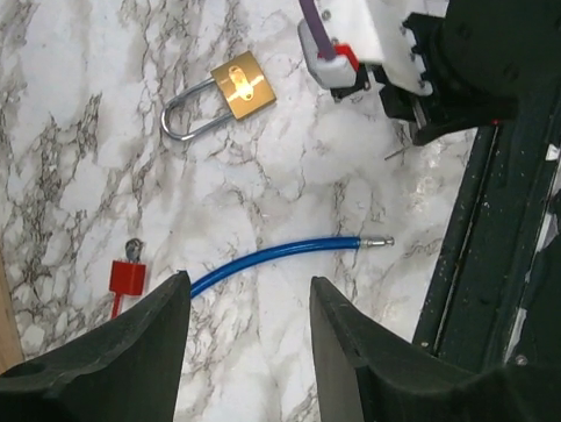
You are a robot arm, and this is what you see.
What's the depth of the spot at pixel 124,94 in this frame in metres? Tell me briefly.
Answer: Its depth is about 0.470 m.
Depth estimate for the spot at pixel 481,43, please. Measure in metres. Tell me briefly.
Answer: About 0.210 m from the camera.
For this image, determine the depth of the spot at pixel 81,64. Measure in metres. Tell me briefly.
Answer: Estimated at 0.475 m.
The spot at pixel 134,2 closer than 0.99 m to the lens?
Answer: yes
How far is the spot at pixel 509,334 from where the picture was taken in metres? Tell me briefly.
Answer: Roughly 0.436 m from the viewpoint.
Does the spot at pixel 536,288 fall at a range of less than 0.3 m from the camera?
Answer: no
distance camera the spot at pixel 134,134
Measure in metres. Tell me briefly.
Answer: Somewhere near 0.466 m.
